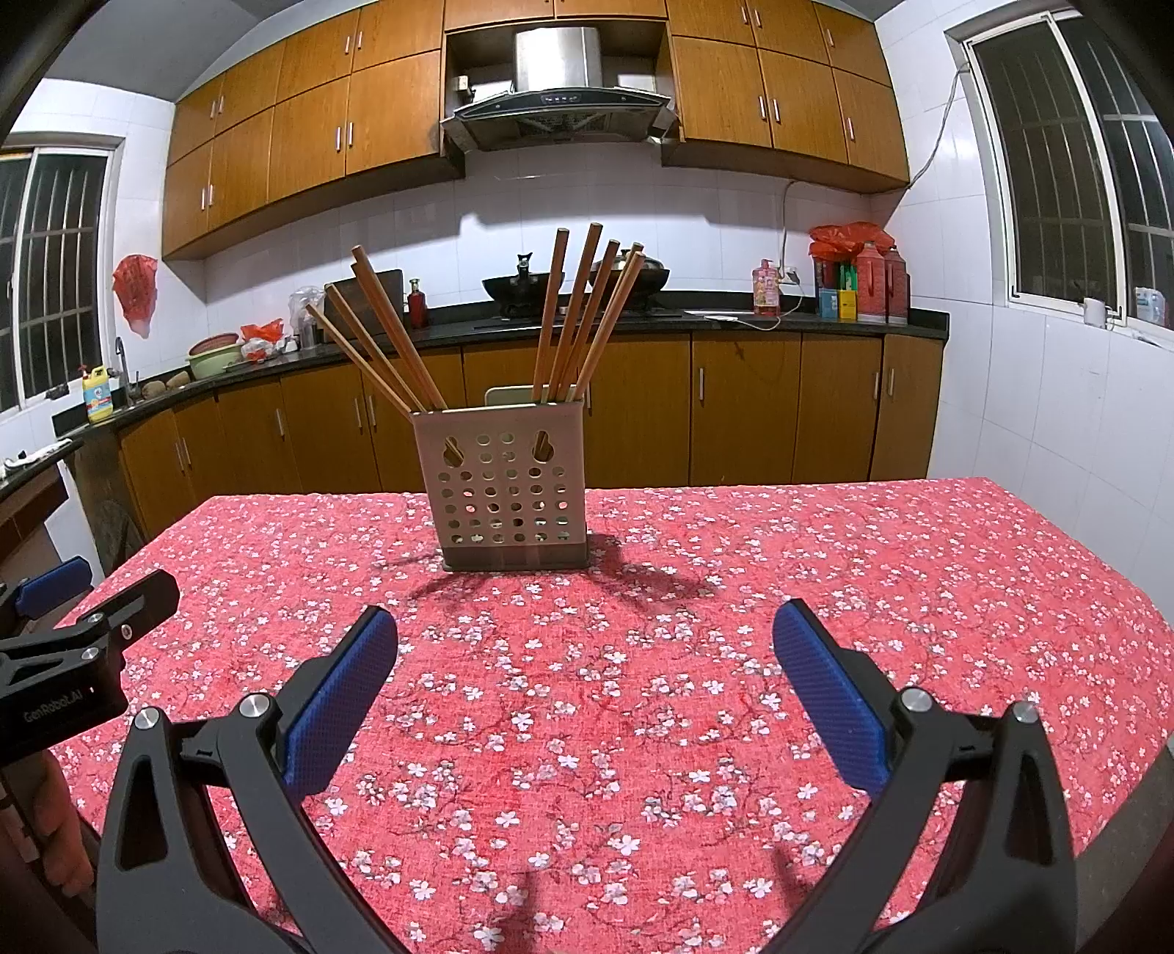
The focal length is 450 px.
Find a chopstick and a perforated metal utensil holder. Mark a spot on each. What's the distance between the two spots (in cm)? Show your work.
Chopstick: pixel (365, 273), depth ~ 24.8 cm
Perforated metal utensil holder: pixel (507, 508), depth ~ 35.9 cm
Difference across the image ~ 17.7 cm
Depth difference = 35.9 - 24.8 = 11.1 cm
Distance = sqrt(difference across the image**2 + depth difference**2) = sqrt(17.7**2 + 11.1**2) = 20.9 cm
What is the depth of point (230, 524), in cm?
45.8
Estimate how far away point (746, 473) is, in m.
1.613
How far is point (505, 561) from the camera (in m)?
0.378
